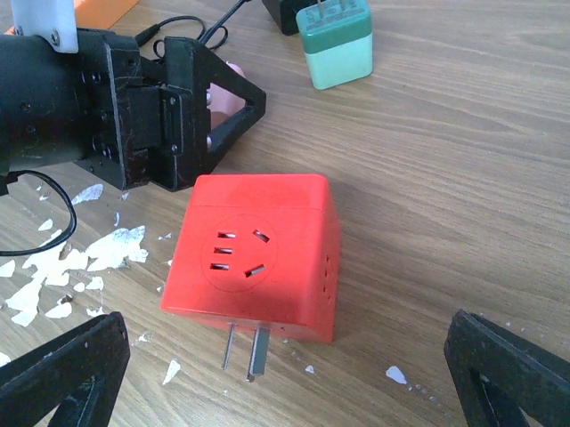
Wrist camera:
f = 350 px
**Question:** Where along the depth axis is the point at 214,136, counting from the camera? No need to be exact.
**Answer:** 192 millimeters.

**Question:** how far is the point at 468,382 from the point at 214,136 in real life
No need to be exact.
**Answer:** 161 millimeters.

**Question:** Quick one: depth of the point at 435,366? No need to be exact.
**Answer:** 151 millimeters.

**Question:** The point at 101,191 — depth? No need to be exact.
**Answer:** 245 millimeters.

**Question:** Need depth of the point at 69,362 from the camera. No need to be exact.
**Answer:** 72 millimeters.

**Question:** Range to the point at 468,382? No need to be exact.
**Answer:** 86 millimeters.

**Question:** Checking: how far is the point at 69,362 from the point at 435,366? No need to be exact.
**Answer:** 140 millimeters.

**Question:** Checking: how far is the point at 118,372 from my camera right now? No need to be exact.
**Answer:** 92 millimeters.

